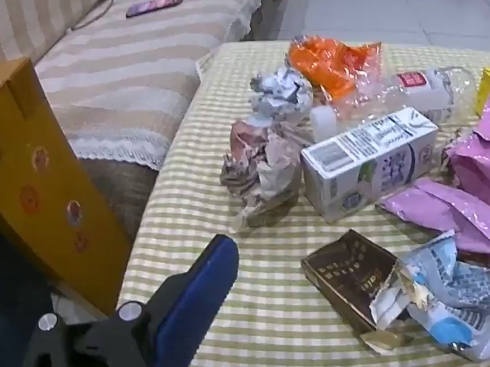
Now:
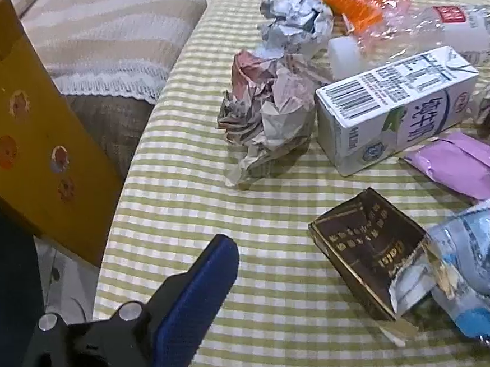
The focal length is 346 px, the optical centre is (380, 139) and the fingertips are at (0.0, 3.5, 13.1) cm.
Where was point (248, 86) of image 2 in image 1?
[245, 149]
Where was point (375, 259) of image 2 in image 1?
[357, 285]
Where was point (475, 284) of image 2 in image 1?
[444, 299]
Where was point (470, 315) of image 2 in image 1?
[442, 325]
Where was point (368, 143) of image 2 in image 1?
[347, 192]
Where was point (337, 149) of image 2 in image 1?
[321, 200]
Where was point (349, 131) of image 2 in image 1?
[330, 183]
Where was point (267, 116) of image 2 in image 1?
[262, 171]
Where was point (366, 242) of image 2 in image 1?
[350, 272]
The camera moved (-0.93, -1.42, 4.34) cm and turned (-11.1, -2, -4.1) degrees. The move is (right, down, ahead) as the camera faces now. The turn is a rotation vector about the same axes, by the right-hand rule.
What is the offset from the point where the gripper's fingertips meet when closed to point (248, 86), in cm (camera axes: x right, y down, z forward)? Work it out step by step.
Same point in image 1: (245, 149)
Lens distortion: too large to triangulate
Depth ≈ 19.8 cm
Right of the camera ≈ -8.0 cm
Down from the camera ≈ -3.2 cm
Offset = (right, down, depth) - fingertips = (-8.0, -3.2, 19.8) - (0.0, 3.5, 13.1) = (-8.0, -6.7, 6.7) cm
Would closing now pinch that exact spot? no
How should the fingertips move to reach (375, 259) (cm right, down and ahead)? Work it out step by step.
Same point in image 1: (357, 285)
Lens distortion: too large to triangulate
Depth ≈ 17.8 cm
Right of the camera ≈ -0.3 cm
Down from the camera ≈ 6.5 cm
Offset = (right, down, depth) - fingertips = (-0.3, 6.5, 17.8) - (0.0, 3.5, 13.1) = (-0.3, 3.0, 4.7) cm
Would closing now pinch that exact spot? no
